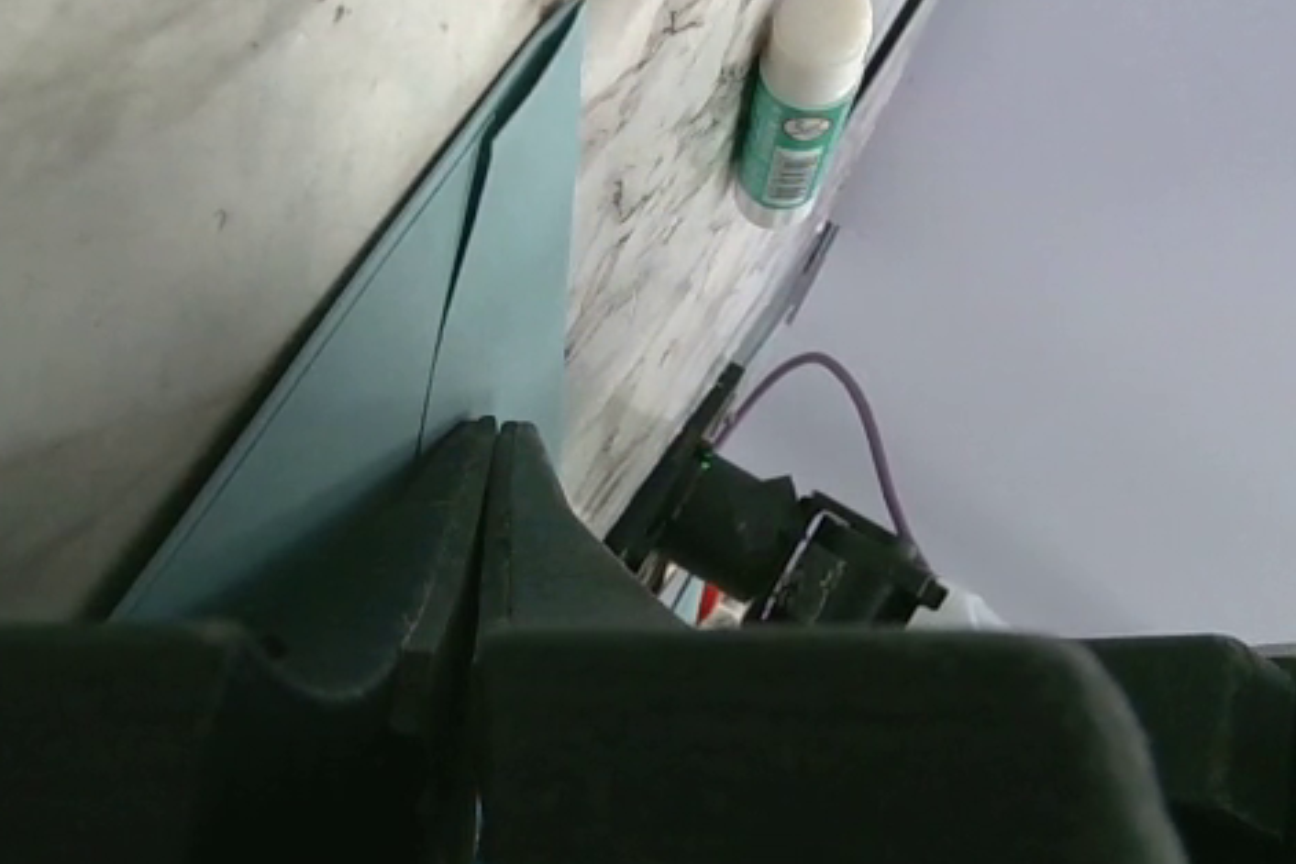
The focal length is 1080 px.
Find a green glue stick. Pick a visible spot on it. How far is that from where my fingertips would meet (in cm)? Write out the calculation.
Where the fingertips would meet: pixel (491, 444), depth ≈ 14.9 cm
Green glue stick: pixel (821, 31), depth ≈ 19.2 cm
Forward = object depth − fingertip depth = 19.2 − 14.9 = 4.3 cm
Right of the fingertips ≈ 5.7 cm
Down from the fingertips ≈ -6.8 cm
Distance = √(forward² + right² + down²) = √(4.3² + 5.7² + (-6.8)²) = 9.9 cm
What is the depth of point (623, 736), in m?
0.032
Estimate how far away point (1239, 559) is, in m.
0.781
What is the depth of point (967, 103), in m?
0.712
